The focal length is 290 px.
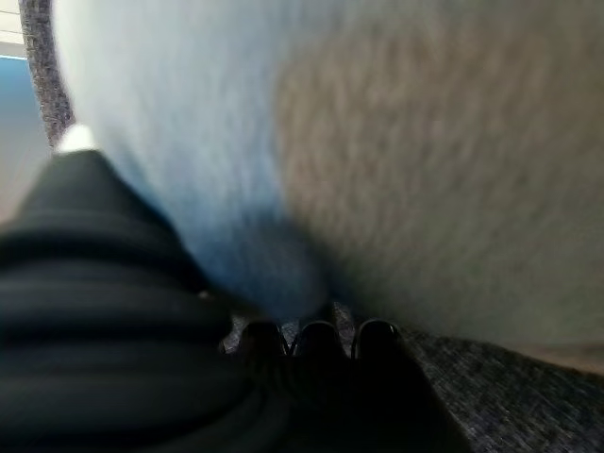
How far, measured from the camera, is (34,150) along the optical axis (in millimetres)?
493

